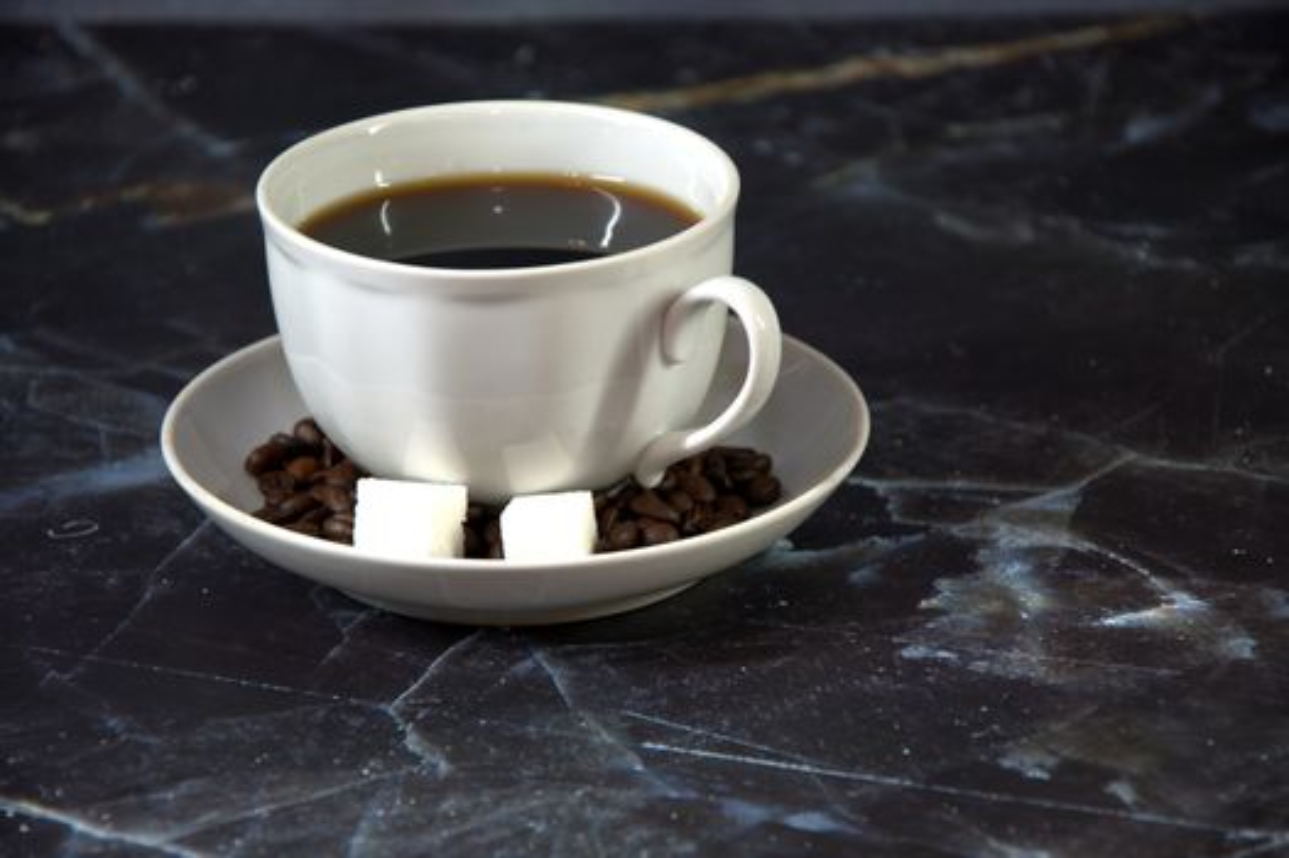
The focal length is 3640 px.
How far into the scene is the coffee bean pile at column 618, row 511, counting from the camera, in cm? 73.9
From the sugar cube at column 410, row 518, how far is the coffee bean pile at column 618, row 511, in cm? 4.8
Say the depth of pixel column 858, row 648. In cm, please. 72.6
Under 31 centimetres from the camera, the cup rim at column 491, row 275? no
